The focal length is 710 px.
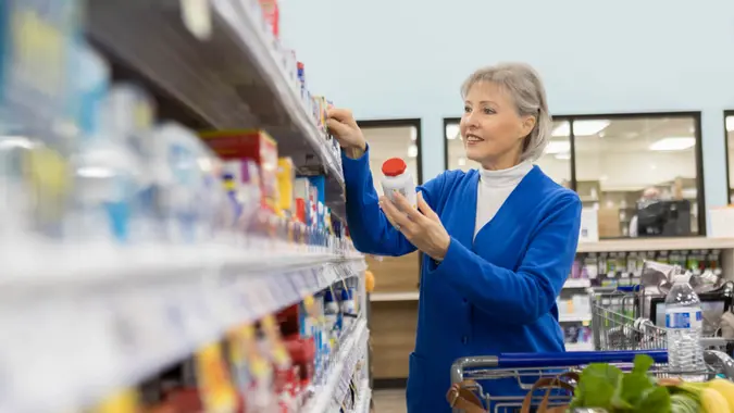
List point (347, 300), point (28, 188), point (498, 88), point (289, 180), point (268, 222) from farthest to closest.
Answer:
point (347, 300), point (498, 88), point (289, 180), point (268, 222), point (28, 188)

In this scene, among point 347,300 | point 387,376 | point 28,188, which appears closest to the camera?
point 28,188

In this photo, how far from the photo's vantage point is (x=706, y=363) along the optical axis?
7.20ft

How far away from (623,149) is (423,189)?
6196 mm

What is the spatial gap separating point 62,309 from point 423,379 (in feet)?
6.33

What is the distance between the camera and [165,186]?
623mm

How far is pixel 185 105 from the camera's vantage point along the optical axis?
123 centimetres

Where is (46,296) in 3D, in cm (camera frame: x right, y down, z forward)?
(-18, 5, 40)

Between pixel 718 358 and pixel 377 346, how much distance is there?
5.06 meters

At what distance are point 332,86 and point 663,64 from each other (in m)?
3.59

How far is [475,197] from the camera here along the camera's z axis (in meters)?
2.32

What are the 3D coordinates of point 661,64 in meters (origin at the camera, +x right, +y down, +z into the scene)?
(3.19, -1.53, 7.68)

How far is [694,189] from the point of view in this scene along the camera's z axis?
7738 millimetres

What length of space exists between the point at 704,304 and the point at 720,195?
520 centimetres

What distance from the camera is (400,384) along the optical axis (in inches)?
275

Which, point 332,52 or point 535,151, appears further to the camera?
point 332,52

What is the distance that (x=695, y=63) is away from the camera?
767 centimetres

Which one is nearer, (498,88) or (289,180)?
(289,180)

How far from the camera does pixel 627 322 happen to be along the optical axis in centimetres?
302

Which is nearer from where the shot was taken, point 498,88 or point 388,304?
point 498,88

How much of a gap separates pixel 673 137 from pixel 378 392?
427 centimetres

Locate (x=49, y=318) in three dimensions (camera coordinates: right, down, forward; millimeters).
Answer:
(-174, 62, 388)

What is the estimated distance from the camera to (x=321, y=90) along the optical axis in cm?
765
